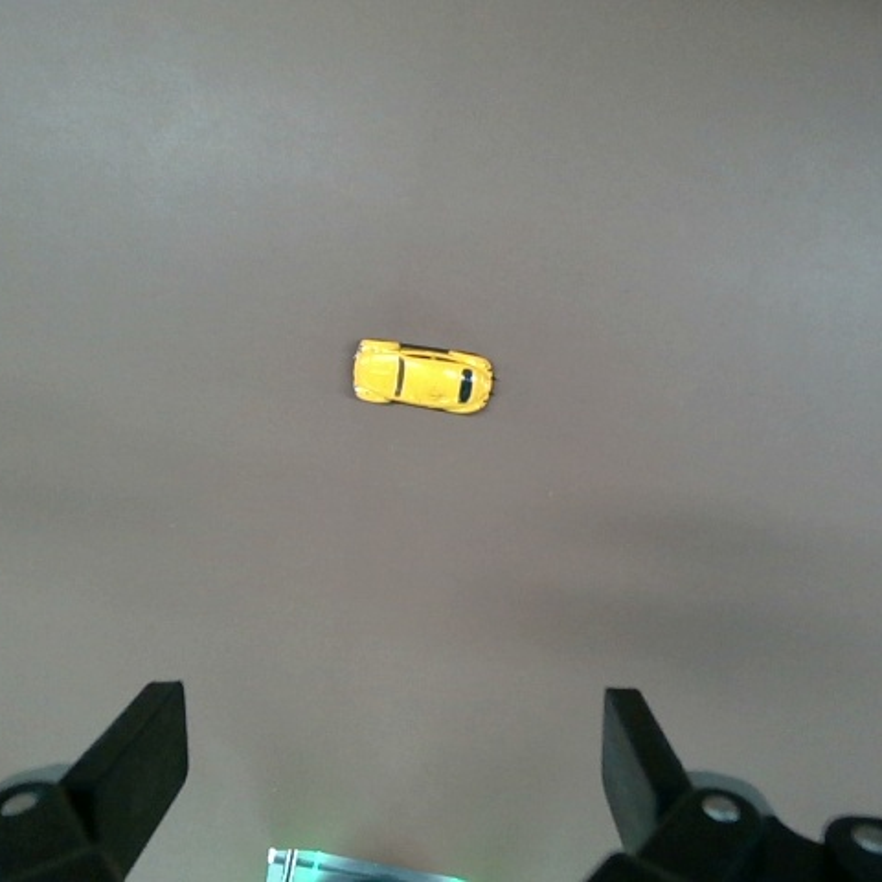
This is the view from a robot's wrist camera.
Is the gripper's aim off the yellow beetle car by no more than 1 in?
no
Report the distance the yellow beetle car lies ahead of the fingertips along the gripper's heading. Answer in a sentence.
Along the gripper's pointing direction, the yellow beetle car lies ahead of the fingertips by 14.8 in.
